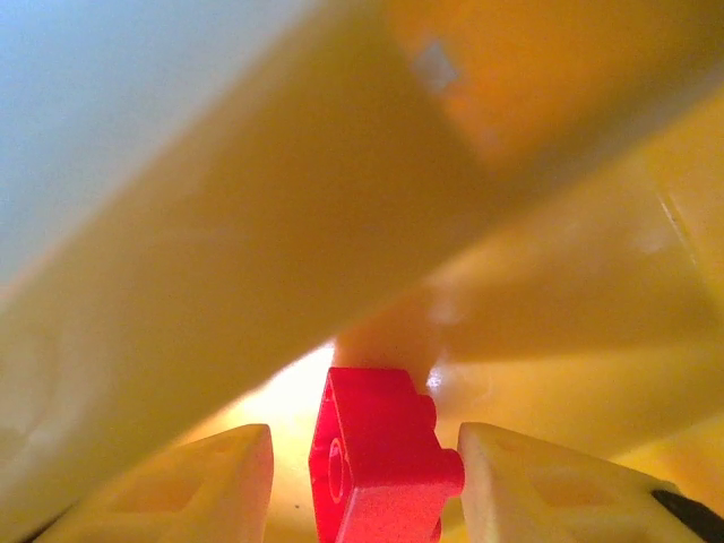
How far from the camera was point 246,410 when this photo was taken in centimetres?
11.8

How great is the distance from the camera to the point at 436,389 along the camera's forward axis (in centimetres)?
11.1

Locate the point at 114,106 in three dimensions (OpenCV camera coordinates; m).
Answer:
(-0.051, -0.035, 0.091)

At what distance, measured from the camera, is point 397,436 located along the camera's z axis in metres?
0.090

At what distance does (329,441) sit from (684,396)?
86 mm

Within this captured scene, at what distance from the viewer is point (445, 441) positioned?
0.118 meters

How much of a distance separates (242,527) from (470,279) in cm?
6.5

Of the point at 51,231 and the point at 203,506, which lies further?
the point at 51,231

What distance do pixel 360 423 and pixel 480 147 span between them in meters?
0.061

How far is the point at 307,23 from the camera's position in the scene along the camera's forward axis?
8.2cm

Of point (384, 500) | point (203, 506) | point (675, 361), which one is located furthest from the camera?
point (675, 361)

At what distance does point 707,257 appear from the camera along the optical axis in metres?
0.093

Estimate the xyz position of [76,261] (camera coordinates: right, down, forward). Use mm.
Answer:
(-68, -3, 105)

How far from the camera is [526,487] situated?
0.065 m

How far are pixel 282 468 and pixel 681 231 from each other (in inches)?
4.51

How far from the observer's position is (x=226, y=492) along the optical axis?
0.213 ft

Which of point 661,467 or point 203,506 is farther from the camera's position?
point 661,467

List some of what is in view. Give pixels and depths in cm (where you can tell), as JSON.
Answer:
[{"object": "orange bin", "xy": [338, 204]}, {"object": "red brick", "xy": [378, 453], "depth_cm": 8.6}]
